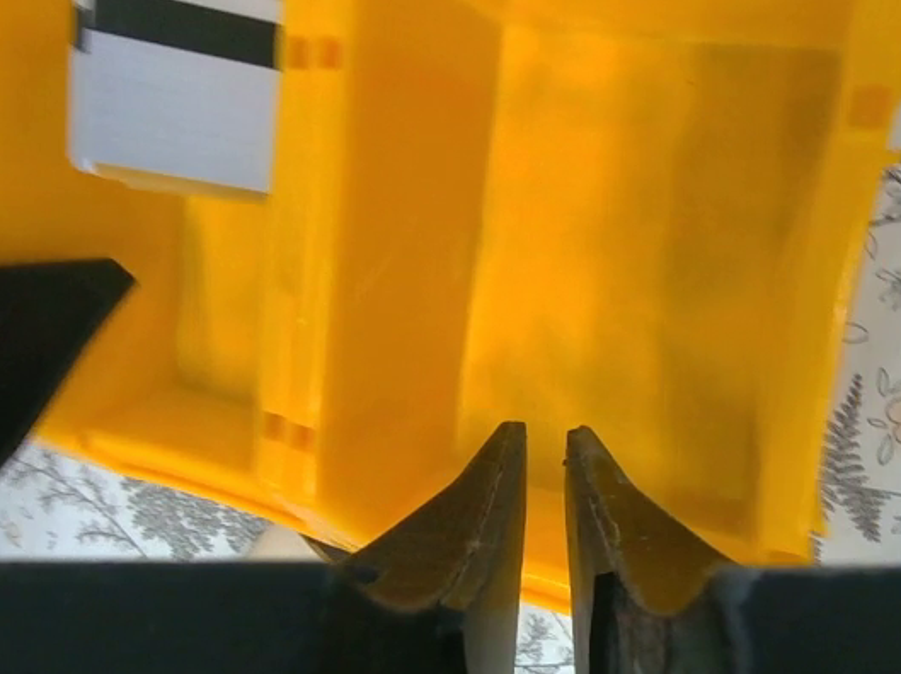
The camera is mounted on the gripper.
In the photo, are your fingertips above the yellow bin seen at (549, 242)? No.
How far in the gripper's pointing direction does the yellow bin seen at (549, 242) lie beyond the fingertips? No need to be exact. 9 cm.
